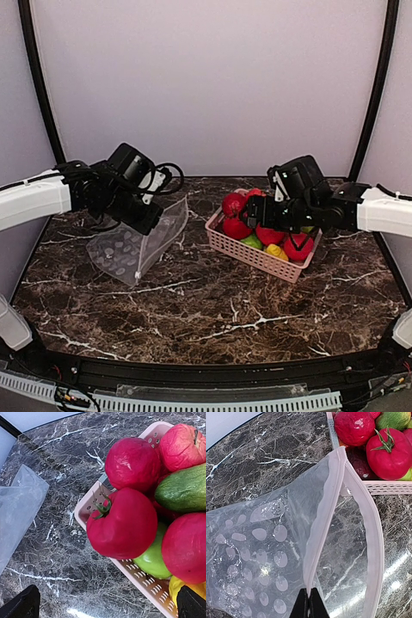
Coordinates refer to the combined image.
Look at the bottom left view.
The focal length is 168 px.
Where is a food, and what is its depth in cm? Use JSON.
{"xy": [122, 524], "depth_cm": 15.1}
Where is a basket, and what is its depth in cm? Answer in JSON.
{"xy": [152, 586], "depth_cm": 19.4}
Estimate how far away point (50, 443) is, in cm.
48.8
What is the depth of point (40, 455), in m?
0.488
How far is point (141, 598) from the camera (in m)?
0.244
